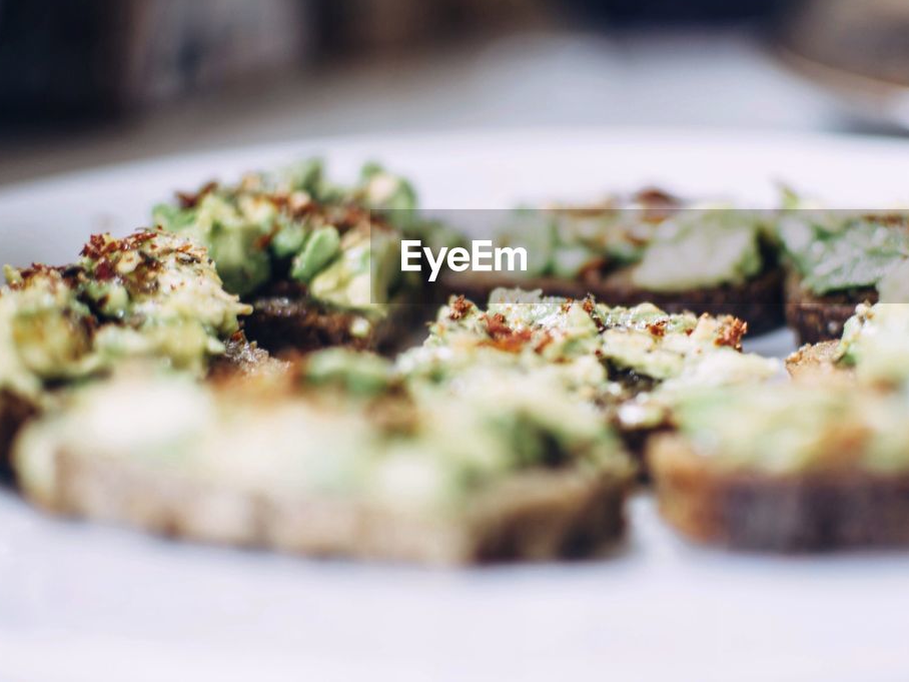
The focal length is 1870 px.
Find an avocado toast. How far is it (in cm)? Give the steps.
Pixel: (337, 462)
Edge pixels: (14, 452), (625, 477)
Apparent size = √((625 − 14)² + (477 − 452)²) = 612 px
Actual size ≈ 9.0 cm
Depth = focal length × actual size / apparent size = 1870 × 9.0 / 612 = 27.5 cm
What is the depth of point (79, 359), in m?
0.308
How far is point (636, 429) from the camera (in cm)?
31.2
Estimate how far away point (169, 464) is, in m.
0.277
